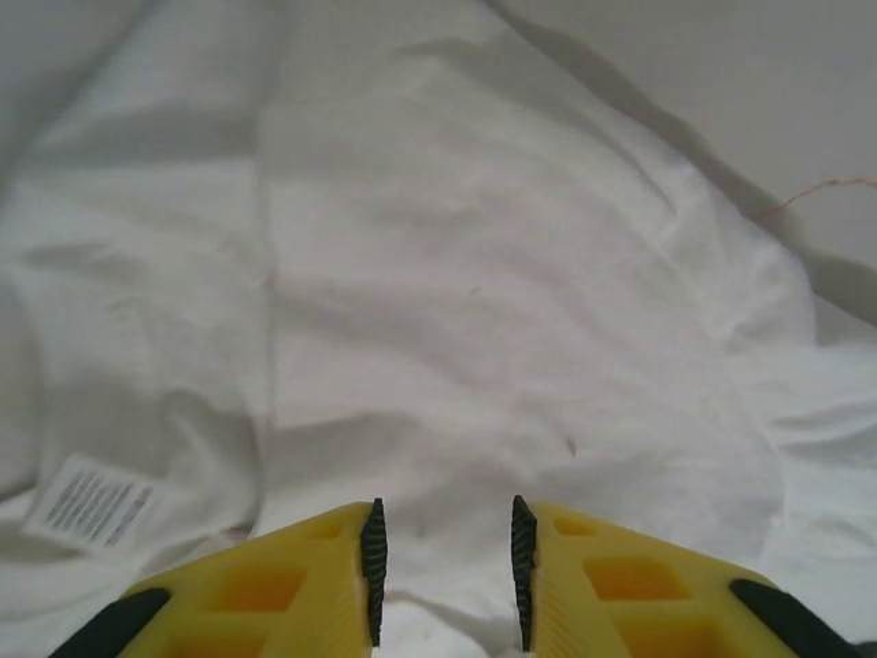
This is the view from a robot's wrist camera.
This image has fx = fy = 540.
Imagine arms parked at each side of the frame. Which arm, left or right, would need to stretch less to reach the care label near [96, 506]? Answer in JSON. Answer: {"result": "left"}
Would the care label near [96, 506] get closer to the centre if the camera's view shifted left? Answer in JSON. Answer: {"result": "yes"}
